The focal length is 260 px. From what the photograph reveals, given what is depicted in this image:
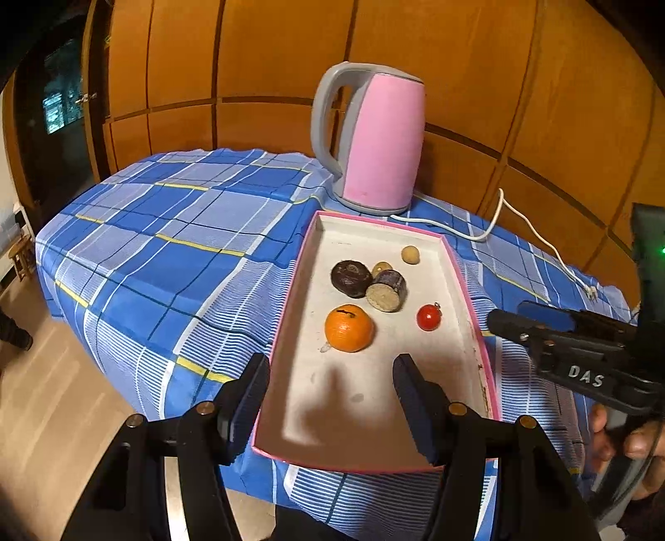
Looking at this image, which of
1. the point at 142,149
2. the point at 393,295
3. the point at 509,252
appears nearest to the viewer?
the point at 393,295

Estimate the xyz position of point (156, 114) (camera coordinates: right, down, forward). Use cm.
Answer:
(-61.1, -61.5, 57.8)

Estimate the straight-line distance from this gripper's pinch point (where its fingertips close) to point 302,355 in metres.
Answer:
0.09

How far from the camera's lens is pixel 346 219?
0.34m

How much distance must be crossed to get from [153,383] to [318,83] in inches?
24.61

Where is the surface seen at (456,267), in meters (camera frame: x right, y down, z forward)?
(0.154, -0.028, 0.286)

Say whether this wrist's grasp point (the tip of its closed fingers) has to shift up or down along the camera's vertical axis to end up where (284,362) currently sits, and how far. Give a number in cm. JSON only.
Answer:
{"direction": "down", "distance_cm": 2.4}

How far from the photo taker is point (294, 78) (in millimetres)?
443

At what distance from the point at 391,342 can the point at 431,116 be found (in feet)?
1.54

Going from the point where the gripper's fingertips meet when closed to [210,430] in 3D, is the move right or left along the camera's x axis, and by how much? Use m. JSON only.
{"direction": "left", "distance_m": 0.037}

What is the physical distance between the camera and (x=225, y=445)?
0.207 feet

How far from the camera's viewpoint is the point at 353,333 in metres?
0.20

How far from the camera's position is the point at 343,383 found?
0.650 ft

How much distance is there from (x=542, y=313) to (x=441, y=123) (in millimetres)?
448

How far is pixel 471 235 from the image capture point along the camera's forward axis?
41.8cm

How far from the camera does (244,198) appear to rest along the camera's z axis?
15.83 inches

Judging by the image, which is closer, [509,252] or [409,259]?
[409,259]

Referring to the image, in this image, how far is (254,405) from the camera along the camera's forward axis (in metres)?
0.09

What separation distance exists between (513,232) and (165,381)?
690 millimetres

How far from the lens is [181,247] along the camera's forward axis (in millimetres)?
299

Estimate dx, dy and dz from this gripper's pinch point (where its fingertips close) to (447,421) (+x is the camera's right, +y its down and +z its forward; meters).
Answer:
(0.039, 0.008, -0.061)

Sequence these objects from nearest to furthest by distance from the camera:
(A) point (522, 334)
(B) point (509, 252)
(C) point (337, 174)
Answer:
(A) point (522, 334)
(C) point (337, 174)
(B) point (509, 252)

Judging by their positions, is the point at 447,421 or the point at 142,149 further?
the point at 142,149

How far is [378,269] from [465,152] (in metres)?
0.40

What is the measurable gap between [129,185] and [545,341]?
74.8 centimetres

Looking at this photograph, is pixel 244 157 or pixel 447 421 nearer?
pixel 447 421

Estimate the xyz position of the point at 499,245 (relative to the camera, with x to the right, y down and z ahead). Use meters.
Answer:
(0.333, -0.087, 0.419)
